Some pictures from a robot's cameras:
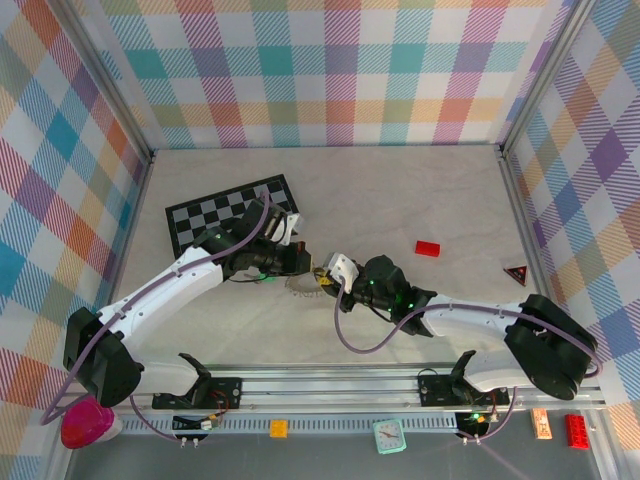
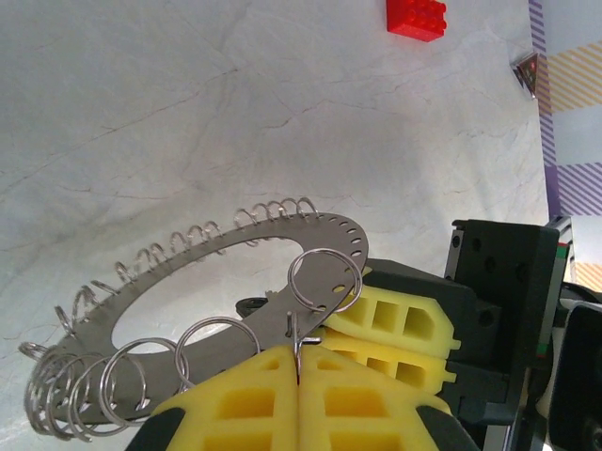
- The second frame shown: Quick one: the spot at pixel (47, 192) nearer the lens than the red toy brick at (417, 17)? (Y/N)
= Y
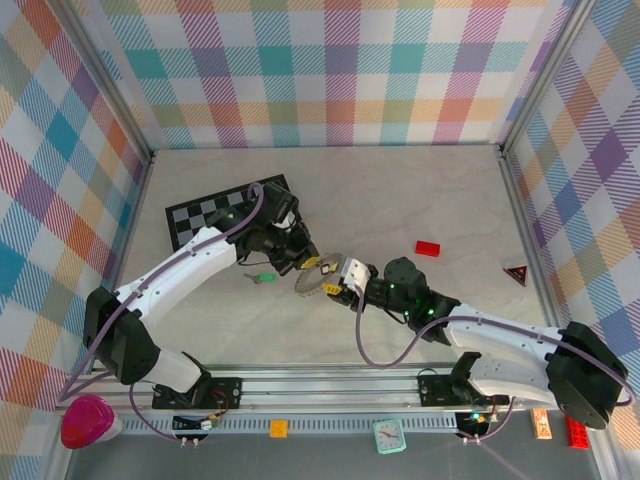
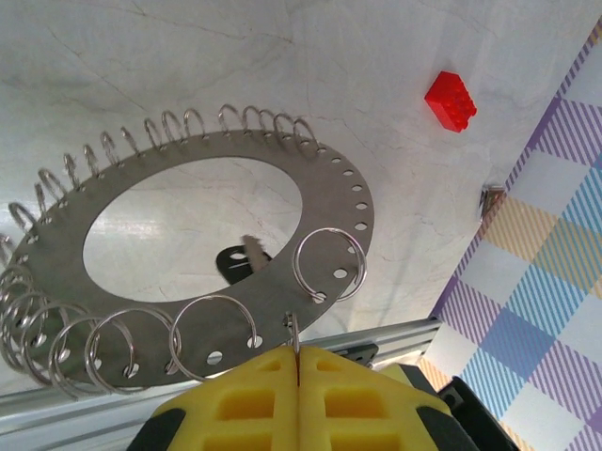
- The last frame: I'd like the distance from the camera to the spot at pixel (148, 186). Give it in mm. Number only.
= 236
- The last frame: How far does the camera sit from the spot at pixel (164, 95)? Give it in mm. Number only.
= 216
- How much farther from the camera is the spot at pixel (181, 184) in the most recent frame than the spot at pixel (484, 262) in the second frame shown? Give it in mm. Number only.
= 101
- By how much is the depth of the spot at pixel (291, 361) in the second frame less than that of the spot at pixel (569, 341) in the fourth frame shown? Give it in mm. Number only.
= 490
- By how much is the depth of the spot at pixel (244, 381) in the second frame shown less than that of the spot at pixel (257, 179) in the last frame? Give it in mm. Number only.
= 214
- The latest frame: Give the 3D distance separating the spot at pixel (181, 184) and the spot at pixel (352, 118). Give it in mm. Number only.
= 157
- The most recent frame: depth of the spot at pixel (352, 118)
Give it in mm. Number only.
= 317
